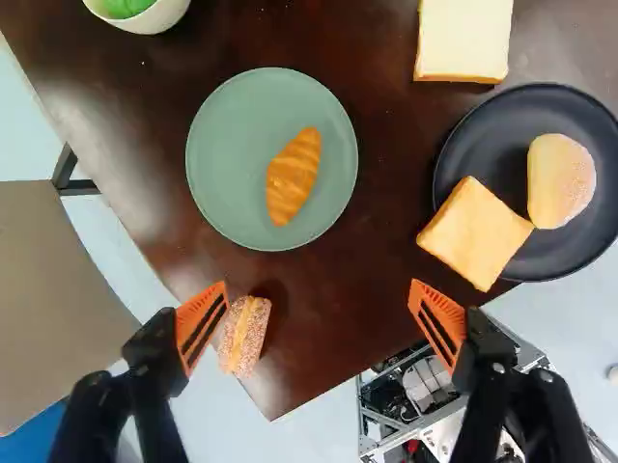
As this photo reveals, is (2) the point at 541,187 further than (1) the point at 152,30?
No

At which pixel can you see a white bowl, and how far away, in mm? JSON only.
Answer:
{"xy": [154, 16], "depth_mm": 290}

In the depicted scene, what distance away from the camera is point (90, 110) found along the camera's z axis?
36.4 cm

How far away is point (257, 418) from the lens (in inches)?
50.21

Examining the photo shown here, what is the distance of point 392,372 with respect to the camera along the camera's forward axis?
2.742 feet

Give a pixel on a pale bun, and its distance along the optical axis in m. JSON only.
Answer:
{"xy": [560, 179], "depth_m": 0.251}

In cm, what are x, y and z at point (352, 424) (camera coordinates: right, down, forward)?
(18.4, 97.8, 121.2)

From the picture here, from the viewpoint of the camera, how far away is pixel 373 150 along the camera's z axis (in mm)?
327

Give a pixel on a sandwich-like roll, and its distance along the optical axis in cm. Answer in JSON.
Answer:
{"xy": [246, 335], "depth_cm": 32.8}

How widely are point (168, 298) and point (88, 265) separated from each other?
2.558 ft

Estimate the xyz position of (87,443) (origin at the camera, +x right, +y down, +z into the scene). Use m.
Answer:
(-0.083, 0.073, 0.078)

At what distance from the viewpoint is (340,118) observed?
12.29 inches

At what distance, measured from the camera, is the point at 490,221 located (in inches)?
11.57

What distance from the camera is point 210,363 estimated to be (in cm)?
126.1

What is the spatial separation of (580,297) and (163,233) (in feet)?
5.15

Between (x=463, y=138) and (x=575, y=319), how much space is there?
1293 millimetres

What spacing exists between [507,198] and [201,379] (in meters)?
1.57

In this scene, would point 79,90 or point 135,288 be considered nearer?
point 79,90

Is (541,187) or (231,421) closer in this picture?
(541,187)

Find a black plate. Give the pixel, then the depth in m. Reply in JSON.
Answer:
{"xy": [468, 145], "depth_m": 0.303}

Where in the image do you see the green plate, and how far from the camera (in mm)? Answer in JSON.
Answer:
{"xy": [215, 160], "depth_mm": 343}

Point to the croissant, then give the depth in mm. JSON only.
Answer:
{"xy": [293, 176], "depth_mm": 301}

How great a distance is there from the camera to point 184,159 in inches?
14.11
